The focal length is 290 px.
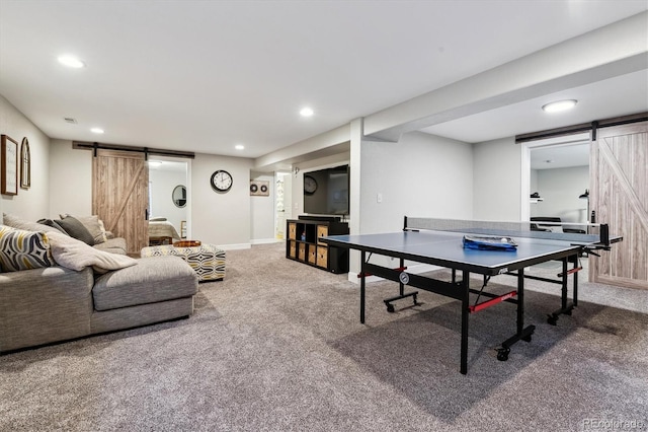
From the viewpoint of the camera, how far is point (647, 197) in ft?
12.3

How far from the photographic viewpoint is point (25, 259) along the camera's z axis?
6.91ft

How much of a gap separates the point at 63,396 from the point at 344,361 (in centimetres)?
157

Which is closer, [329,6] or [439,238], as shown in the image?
[329,6]

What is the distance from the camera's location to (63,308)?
2.13 m

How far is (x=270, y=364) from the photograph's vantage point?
190cm

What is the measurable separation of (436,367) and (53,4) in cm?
325

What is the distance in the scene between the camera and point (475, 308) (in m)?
1.79

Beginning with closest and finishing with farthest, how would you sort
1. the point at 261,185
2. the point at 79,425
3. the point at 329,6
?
1. the point at 79,425
2. the point at 329,6
3. the point at 261,185

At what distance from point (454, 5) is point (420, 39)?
368 mm

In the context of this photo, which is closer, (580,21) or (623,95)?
(580,21)

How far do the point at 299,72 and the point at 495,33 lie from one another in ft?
5.11

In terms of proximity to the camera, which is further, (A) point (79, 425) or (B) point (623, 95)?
(B) point (623, 95)

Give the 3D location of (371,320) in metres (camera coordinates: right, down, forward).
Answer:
(0.42, 0.94, 2.64)

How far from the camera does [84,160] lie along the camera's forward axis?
549cm

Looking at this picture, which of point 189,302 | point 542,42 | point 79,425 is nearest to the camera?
point 79,425

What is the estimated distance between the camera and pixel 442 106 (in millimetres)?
2965

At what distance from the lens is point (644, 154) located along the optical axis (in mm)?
3760

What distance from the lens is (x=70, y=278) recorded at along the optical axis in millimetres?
2141

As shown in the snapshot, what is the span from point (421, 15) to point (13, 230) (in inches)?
127

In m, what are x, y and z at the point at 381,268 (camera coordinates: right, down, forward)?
(0.46, 0.42, 2.35)

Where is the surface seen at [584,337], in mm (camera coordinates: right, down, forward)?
(2070, 961, 2342)

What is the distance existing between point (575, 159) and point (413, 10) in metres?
7.58
